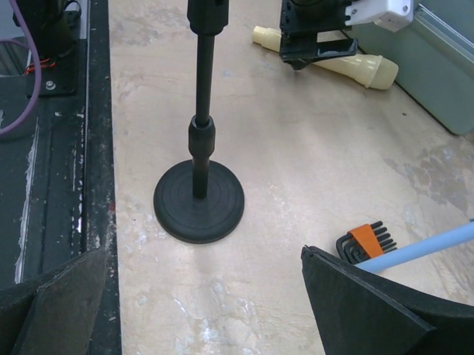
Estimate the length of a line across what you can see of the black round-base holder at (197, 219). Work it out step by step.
Actual span ≈ 10.7 cm
Opposite edges: (153, 202), (243, 202)
Apparent span = 243 − 153 = 90 px
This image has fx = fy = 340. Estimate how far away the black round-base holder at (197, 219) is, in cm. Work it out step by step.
Depth = focal length × actual span ÷ apparent span = 340 × 10.7 ÷ 90 = 40.4 cm
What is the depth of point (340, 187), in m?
0.436
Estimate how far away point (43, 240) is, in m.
0.376
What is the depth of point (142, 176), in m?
0.431
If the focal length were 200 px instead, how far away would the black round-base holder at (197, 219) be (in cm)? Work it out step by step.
Depth = focal length × actual span ÷ apparent span = 200 × 10.7 ÷ 90 = 23.8 cm
